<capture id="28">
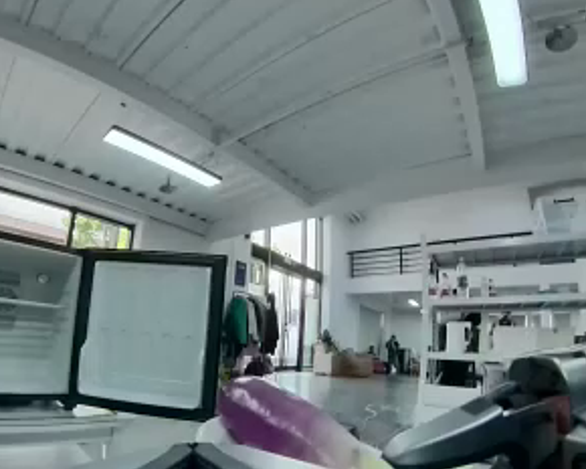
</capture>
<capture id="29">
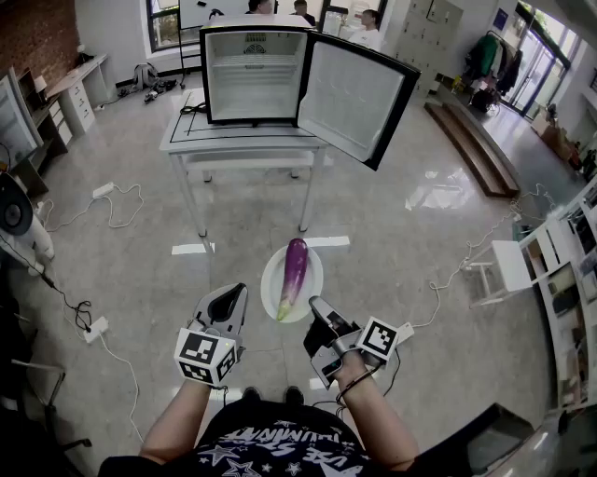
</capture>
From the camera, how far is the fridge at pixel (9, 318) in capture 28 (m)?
0.67

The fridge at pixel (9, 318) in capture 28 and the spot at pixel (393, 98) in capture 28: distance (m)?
2.88

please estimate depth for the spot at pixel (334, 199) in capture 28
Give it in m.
3.93

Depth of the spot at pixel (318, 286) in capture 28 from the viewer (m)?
5.21

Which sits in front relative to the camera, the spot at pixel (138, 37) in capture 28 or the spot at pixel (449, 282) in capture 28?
spot at pixel (138, 37) in capture 28

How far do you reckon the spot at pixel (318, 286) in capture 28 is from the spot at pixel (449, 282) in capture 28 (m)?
2.72

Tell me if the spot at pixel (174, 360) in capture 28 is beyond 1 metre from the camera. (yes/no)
No

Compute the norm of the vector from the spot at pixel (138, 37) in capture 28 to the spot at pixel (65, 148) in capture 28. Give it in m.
1.76

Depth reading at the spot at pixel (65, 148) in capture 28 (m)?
2.73

